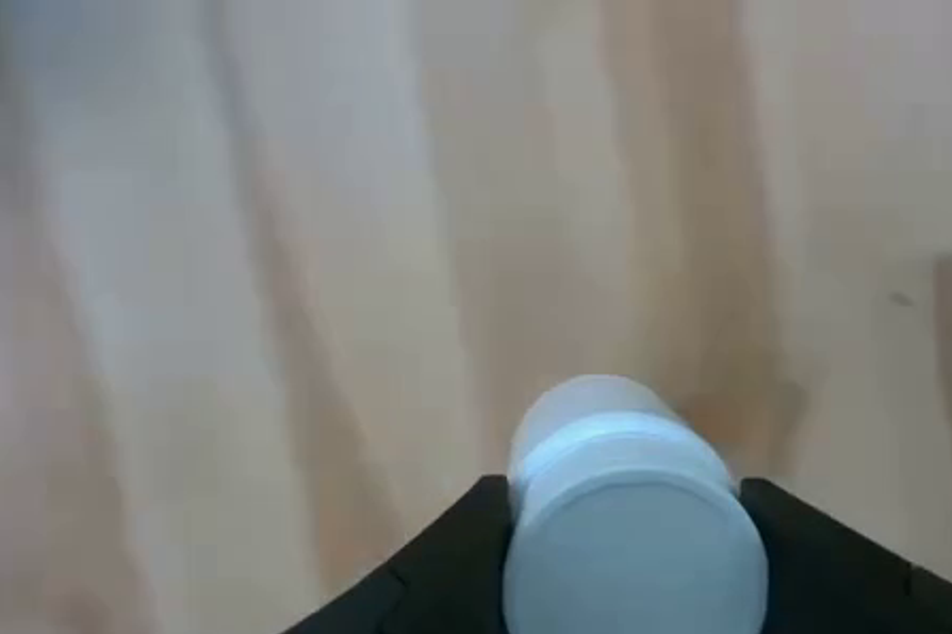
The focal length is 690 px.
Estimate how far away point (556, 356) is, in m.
0.169
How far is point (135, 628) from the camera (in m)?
0.174
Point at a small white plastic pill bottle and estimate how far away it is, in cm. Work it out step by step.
Position in the image: (633, 573)
Edge pixels: (510, 547), (763, 547)
Span in the image = 763 − 510 = 253 px
Physical span ≈ 3.3 cm
Depth = focal length × physical span ÷ span in the image = 690 × 3.3 ÷ 253 = 9.0 cm
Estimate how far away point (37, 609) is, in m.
0.172
